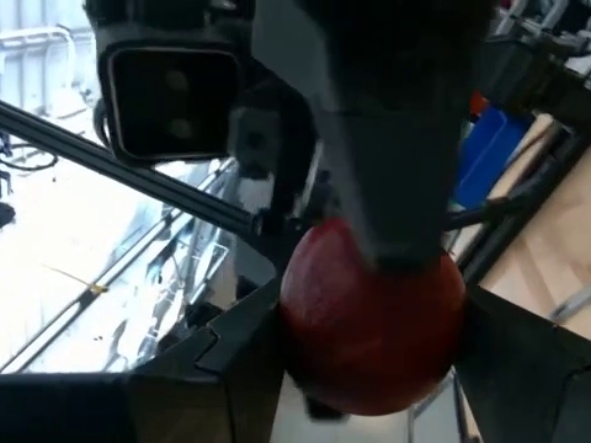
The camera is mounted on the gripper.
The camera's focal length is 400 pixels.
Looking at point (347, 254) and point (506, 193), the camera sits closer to point (347, 254).
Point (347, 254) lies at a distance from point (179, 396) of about 2 in.
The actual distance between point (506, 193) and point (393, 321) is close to 22 in.
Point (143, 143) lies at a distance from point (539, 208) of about 21 in.
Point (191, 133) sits 6 in from the camera.
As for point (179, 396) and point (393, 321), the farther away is point (393, 321).
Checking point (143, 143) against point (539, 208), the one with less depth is point (143, 143).
